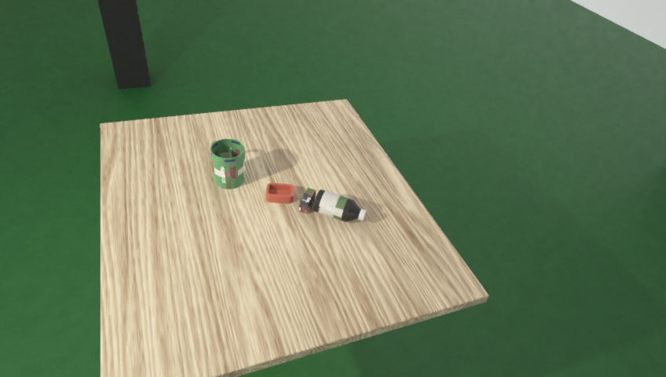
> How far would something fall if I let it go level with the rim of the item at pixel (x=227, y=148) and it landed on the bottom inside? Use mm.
about 105 mm
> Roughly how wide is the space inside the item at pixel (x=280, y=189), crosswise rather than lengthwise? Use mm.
about 40 mm
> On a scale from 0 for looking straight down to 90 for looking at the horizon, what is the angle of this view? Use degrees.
about 49 degrees
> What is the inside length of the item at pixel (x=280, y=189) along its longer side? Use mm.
about 62 mm
